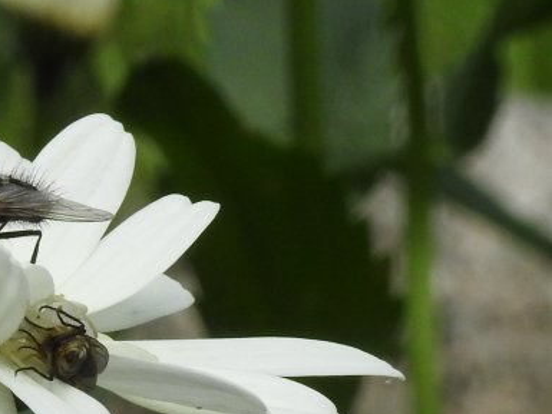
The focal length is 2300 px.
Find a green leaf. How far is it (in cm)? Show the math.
Pixel: (261, 221)
Edges: (138, 69), (373, 350)
Apparent span = sqrt((373 - 138)**2 + (350 - 69)**2) = 366 px
True span ~ 2.4 cm
Distance from the camera = focal length * true span / apparent span = 2300 * 2.4 / 366 = 15.1 cm
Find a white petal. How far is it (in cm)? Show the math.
Pixel: (271, 355)
Edges: (136, 344), (400, 373)
Apparent span = sqrt((400 - 136)**2 + (373 - 344)**2) = 266 px
True span ~ 1.1 cm
Distance from the camera = focal length * true span / apparent span = 2300 * 1.1 / 266 = 9.5 cm
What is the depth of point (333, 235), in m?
0.146
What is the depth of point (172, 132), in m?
0.150
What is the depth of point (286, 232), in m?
0.148
